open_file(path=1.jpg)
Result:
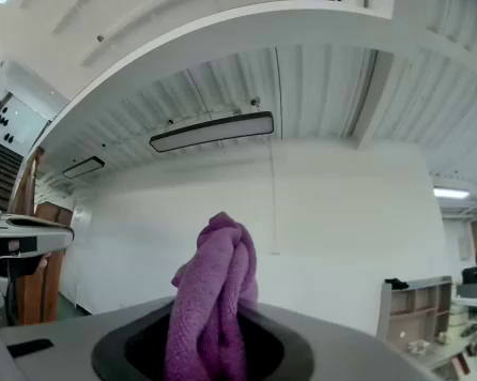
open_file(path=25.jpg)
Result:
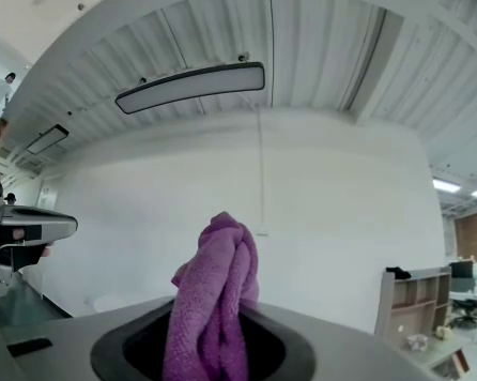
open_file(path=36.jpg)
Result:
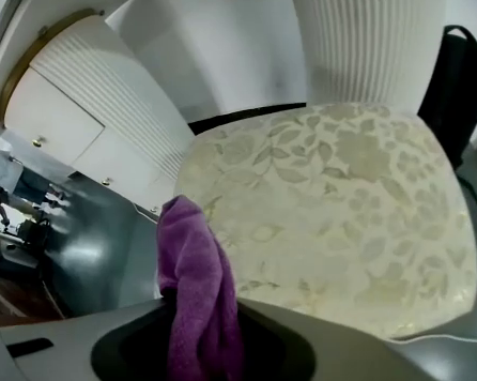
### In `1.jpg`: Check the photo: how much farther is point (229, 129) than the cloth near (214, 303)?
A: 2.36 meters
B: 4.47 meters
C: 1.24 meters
C

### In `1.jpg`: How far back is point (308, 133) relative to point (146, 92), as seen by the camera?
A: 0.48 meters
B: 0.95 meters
A

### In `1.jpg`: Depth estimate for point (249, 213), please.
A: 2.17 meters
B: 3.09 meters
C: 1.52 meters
C

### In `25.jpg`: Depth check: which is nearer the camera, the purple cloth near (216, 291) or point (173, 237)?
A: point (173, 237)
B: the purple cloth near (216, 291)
B

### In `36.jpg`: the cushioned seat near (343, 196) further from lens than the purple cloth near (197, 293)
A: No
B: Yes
B

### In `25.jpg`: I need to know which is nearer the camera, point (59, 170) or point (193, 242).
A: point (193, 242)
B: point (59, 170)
A

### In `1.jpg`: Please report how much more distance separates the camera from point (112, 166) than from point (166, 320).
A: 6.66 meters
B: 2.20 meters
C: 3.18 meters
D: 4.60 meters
B

